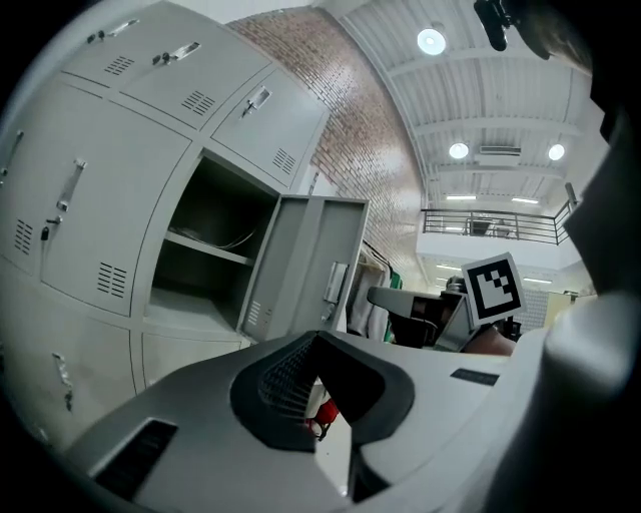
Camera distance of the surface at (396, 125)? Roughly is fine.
8 ft
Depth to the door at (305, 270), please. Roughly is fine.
1 ft
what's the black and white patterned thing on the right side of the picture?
it's a square marker with a blocky black and white pattern, like a fiducial tag.
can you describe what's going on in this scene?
a gripper's wide-angle camera is looking up at a bank of grey metal lockers in a big indoor space. one locker is open, showing a shelf inside, and some clothes are hanging beyond it. further back there's an upper level with a railing under a white ceiling with bright lights.
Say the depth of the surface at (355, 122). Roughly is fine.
5 ft
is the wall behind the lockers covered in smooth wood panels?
no, that wall is brick.
